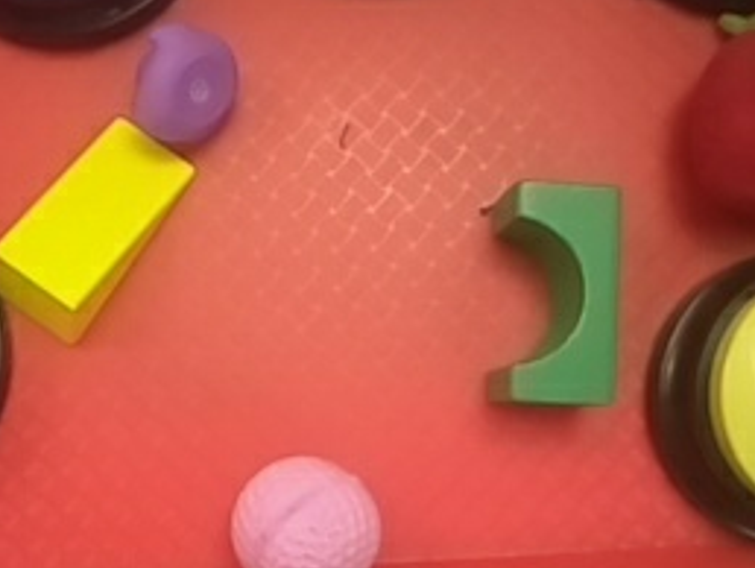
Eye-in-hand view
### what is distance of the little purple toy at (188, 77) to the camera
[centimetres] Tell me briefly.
Depth: 28.0 cm.

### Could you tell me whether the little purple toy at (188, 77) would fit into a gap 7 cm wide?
Yes.

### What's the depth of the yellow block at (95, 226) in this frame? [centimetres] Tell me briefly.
I'd estimate 28.7 cm.

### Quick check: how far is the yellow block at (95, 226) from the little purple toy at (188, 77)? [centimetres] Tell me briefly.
I get 5.2 cm.

